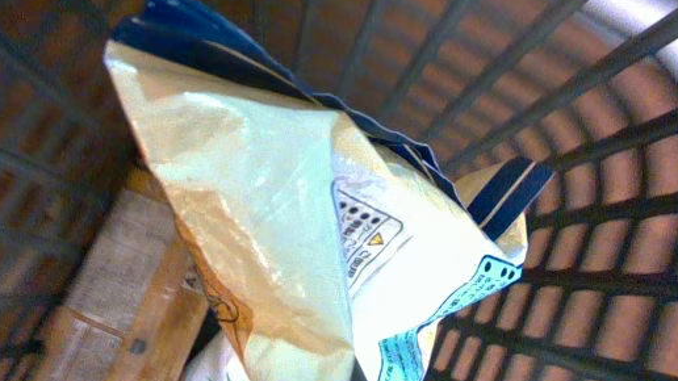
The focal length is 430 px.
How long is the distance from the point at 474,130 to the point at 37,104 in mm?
237

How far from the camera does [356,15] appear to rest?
0.229 metres

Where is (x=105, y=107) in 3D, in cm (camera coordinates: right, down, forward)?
(-12.9, -4.6, 23.0)

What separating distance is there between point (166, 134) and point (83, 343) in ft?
0.725

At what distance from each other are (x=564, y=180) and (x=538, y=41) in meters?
0.073

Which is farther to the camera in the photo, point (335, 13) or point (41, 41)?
point (335, 13)

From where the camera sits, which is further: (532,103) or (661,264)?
(532,103)

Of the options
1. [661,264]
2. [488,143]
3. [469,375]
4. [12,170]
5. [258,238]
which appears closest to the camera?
[258,238]

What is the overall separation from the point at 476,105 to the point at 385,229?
0.568 ft

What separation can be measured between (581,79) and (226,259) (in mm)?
187

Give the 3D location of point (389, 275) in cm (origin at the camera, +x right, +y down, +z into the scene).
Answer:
(1.3, 2.2, 10.8)

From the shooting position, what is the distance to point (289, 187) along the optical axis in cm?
7.8

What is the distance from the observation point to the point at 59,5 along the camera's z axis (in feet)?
0.558

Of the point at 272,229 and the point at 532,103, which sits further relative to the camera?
the point at 532,103

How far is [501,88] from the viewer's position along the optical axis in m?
0.231

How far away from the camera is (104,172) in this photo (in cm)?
25.6

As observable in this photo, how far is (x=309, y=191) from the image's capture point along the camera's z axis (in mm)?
79

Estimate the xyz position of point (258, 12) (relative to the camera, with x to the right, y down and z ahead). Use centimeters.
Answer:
(-5.0, -10.8, 26.1)

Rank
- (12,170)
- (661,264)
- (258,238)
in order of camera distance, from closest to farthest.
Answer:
(258,238) < (661,264) < (12,170)

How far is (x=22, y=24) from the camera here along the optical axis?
15.8 centimetres

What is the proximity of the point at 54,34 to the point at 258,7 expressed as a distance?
0.383 feet

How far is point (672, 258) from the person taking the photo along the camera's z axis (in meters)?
0.156

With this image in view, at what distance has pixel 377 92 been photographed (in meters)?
0.285
